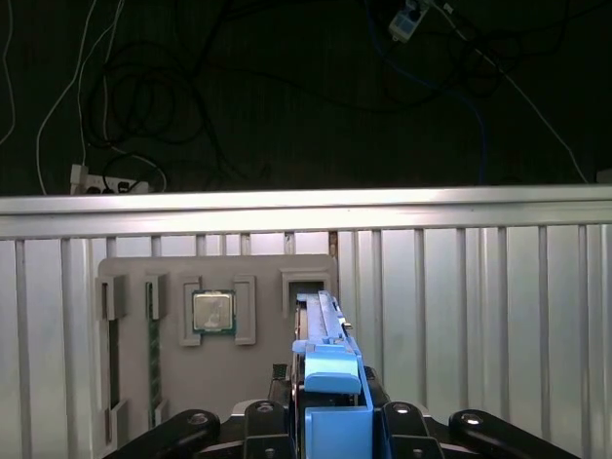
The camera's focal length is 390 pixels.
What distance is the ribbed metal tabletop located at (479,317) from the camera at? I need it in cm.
36.2 centimetres.
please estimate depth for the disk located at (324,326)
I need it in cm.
17.1 centimetres.
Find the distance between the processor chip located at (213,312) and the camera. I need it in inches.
12.8 inches.
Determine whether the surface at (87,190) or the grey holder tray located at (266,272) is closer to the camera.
The grey holder tray located at (266,272).
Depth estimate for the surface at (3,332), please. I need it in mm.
337 millimetres.
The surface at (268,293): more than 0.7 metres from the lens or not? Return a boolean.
False
